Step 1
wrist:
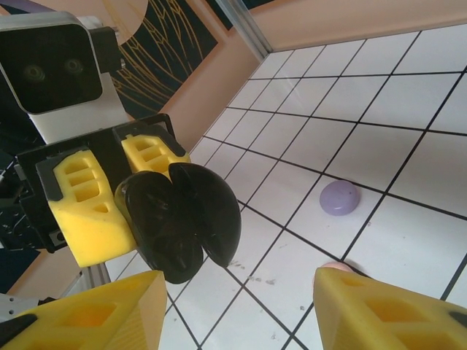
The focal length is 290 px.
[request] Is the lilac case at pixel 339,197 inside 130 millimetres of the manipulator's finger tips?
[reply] No
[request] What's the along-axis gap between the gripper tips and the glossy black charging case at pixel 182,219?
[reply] 23 millimetres
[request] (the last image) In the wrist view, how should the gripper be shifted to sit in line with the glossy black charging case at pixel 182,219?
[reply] 21 millimetres to the left, then 9 millimetres up
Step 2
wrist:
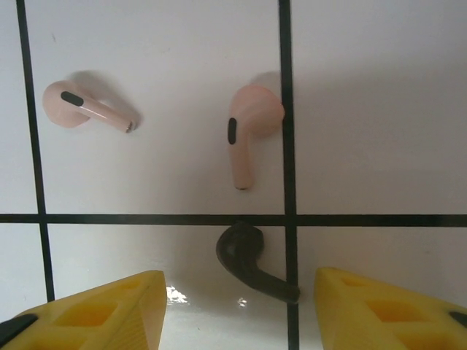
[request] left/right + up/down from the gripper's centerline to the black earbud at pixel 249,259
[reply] 3 millimetres to the right, then 8 millimetres up
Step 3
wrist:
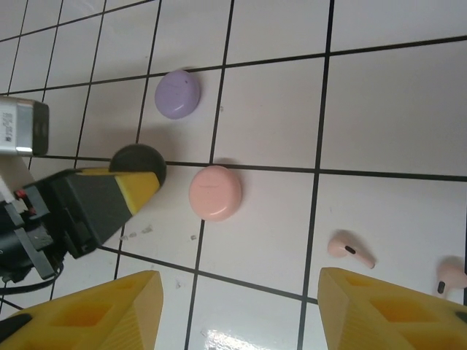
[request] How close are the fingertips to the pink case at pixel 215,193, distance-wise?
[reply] 156 millimetres
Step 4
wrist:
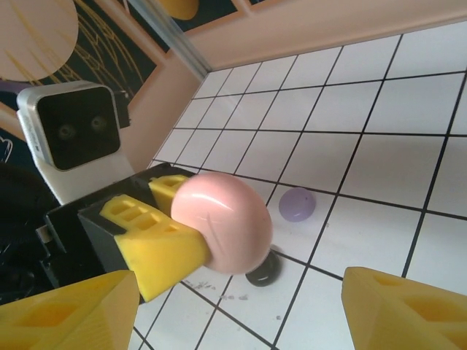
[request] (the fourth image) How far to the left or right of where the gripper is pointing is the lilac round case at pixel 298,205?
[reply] 83 millimetres to the right
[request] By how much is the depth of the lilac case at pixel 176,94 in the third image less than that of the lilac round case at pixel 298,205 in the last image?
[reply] 99 millimetres
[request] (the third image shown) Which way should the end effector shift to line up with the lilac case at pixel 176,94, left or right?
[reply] Left
